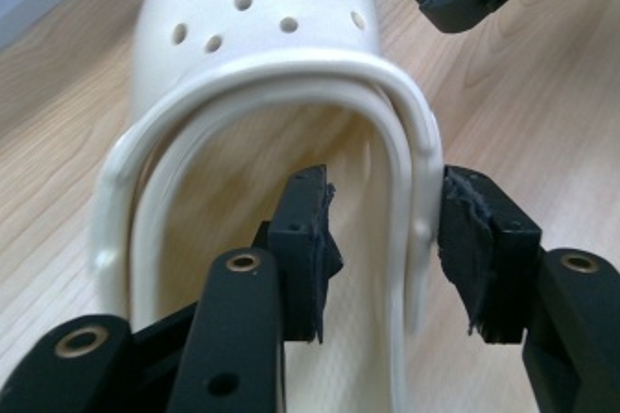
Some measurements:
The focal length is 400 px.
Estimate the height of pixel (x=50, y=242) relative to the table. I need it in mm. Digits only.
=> 0
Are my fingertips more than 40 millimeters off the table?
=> yes
